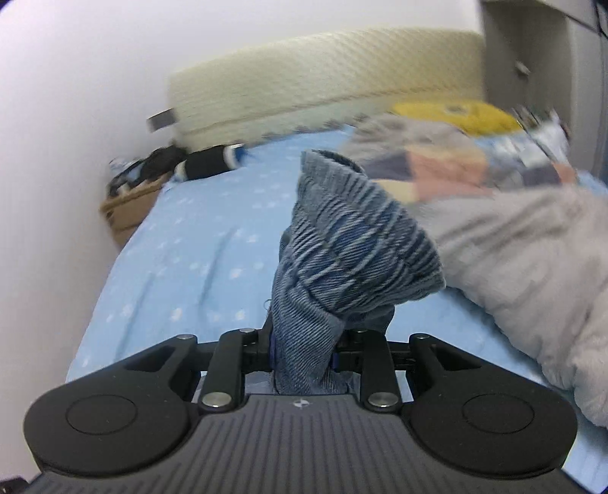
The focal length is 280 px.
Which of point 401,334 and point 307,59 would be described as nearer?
point 401,334

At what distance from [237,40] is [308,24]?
0.361m

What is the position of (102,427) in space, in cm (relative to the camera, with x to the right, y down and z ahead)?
(-4.1, 3.7, 3.8)

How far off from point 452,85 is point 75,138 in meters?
1.922

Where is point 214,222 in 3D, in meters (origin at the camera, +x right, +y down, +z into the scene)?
(-0.265, -0.078, 0.818)

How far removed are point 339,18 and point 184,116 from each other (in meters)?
0.945

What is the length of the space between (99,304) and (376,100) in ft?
4.668

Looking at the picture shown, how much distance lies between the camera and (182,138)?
1351 mm

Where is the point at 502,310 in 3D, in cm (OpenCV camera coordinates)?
(27.6, 8.5, 32.0)

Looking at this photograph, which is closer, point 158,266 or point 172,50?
point 158,266

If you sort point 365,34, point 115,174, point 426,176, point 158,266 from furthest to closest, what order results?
1. point 115,174
2. point 365,34
3. point 158,266
4. point 426,176

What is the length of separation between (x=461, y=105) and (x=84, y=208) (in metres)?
1.888

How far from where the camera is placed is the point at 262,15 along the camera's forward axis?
104.3 cm

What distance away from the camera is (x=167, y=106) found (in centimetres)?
128.4

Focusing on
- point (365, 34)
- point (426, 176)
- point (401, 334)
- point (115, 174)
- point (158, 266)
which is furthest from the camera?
point (115, 174)

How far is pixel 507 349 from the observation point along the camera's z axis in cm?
32.1

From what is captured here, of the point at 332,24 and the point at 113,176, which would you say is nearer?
the point at 332,24

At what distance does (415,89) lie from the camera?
1.197m

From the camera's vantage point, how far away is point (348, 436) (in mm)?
47

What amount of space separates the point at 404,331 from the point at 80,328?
4.146 feet

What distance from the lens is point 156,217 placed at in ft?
3.169

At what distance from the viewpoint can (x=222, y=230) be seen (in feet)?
2.523

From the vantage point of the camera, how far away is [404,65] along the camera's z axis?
3.712 ft
